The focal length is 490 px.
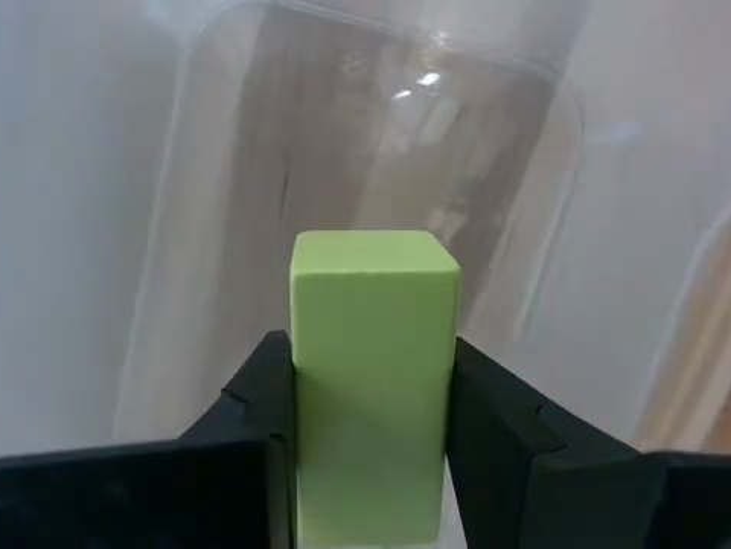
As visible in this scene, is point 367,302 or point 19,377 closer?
point 367,302

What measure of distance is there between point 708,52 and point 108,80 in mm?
174

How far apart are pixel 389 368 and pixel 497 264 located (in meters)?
0.077

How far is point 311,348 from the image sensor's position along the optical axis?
8.7 centimetres

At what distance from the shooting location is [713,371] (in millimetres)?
161

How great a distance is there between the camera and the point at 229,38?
0.464 ft

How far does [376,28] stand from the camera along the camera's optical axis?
0.463 feet

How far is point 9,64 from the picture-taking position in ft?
0.467

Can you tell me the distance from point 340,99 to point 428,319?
0.085 m

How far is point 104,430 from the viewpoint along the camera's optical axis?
164 mm

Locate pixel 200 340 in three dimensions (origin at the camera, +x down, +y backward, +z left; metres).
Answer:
(0.022, -0.158, 0.054)

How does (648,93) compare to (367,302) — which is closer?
(367,302)

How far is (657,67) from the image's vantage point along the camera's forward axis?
144 mm

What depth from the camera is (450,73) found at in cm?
14.4

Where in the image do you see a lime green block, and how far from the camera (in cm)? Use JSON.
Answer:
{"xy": [373, 374], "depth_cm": 8.9}

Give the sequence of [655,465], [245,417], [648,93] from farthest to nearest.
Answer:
[648,93] > [245,417] > [655,465]

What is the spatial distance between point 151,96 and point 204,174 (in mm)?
27

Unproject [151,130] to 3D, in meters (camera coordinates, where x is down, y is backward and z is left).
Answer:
(-0.043, -0.146, 0.065)
